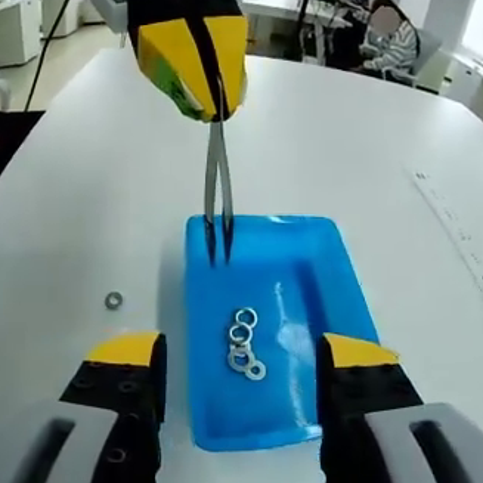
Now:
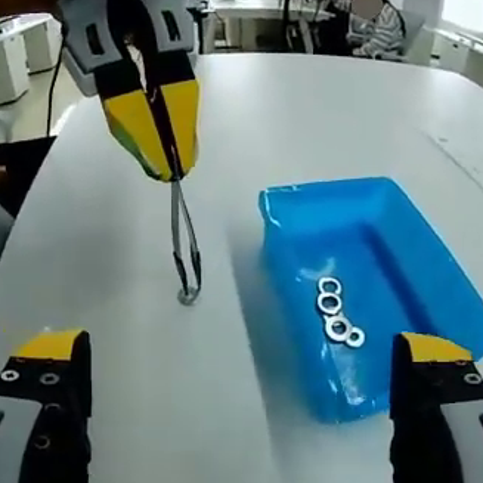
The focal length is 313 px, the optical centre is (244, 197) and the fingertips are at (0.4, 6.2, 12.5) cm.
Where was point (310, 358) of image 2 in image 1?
[203, 386]
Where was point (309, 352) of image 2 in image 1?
[203, 380]
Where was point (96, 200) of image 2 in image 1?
[68, 188]
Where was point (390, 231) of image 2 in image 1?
[322, 271]
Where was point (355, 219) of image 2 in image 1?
[290, 254]
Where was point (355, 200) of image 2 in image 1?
[292, 236]
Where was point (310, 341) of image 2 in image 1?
[207, 370]
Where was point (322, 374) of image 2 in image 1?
[213, 403]
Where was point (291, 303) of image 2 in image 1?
[195, 331]
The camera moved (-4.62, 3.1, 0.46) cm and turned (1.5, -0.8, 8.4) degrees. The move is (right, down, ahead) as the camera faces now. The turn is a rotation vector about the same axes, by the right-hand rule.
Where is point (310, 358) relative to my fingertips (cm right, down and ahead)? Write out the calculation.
Match in image 1: (203, 386)
Lens distortion: too large to triangulate
Depth ≈ 15.7 cm
Right of the camera ≈ 3.7 cm
Down from the camera ≈ 9.1 cm
Offset = (right, down, depth) - fingertips = (3.7, 9.1, 15.7) - (0.4, 6.2, 12.5) = (3.3, 2.9, 3.2) cm
Would the fingertips close on that exact spot? no
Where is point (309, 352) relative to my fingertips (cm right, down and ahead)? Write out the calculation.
Match in image 1: (203, 380)
Lens distortion: too large to triangulate
Depth ≈ 16.0 cm
Right of the camera ≈ 3.7 cm
Down from the camera ≈ 8.8 cm
Offset = (right, down, depth) - fingertips = (3.7, 8.8, 16.0) - (0.4, 6.2, 12.5) = (3.3, 2.6, 3.5) cm
Would the fingertips close on that exact spot? no
